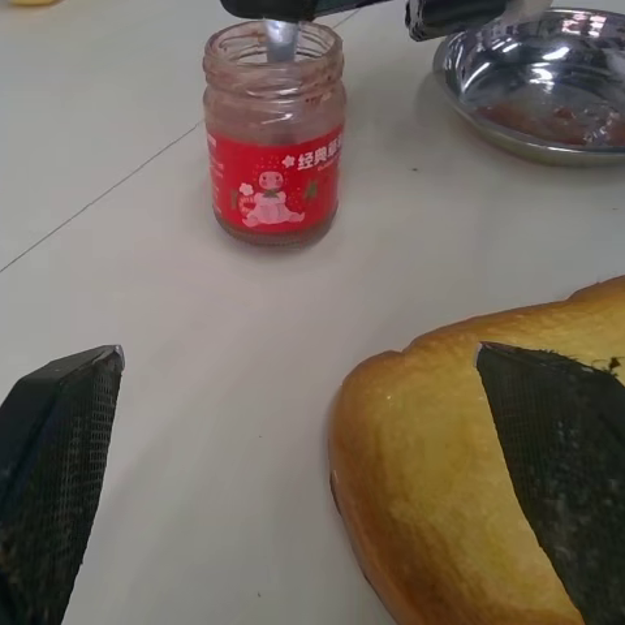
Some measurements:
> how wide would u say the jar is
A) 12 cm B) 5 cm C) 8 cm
B
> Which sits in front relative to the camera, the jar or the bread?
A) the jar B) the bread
B
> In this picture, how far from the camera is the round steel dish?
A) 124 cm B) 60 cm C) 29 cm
C
